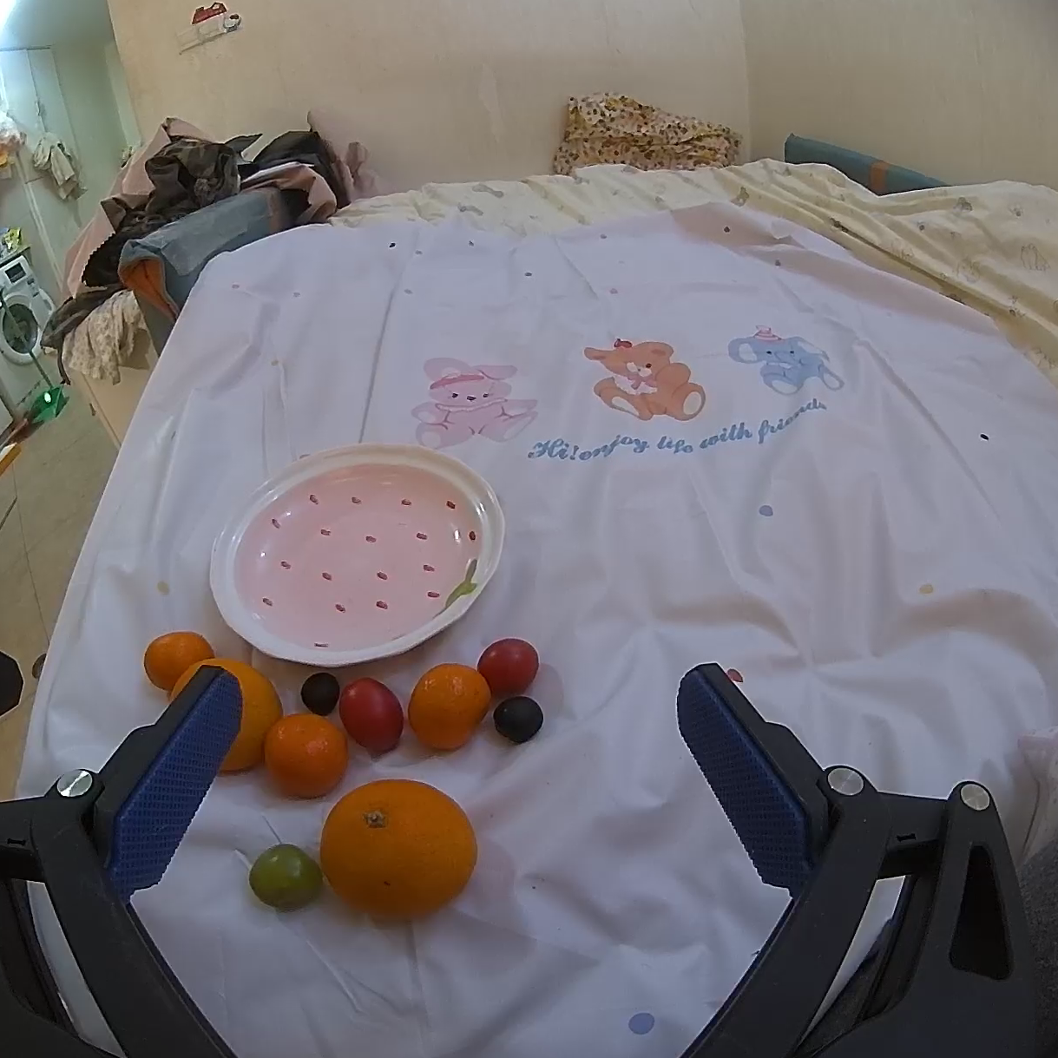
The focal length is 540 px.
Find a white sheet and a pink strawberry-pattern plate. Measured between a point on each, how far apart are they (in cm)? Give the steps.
White sheet: pixel (699, 549), depth ~ 32.0 cm
Pink strawberry-pattern plate: pixel (239, 584), depth ~ 33.7 cm
Offset across the image ~ 30.2 cm
Depth offset = 33.7 - 32.0 = 1.7 cm
Straight-line distance = sqrt(offset across the image**2 + depth offset**2) = sqrt(30.2**2 + 1.7**2) = 30.2 cm
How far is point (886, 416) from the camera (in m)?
0.364
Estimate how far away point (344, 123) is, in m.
1.248
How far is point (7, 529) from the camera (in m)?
1.393
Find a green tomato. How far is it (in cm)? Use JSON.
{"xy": [284, 877], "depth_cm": 18.3}
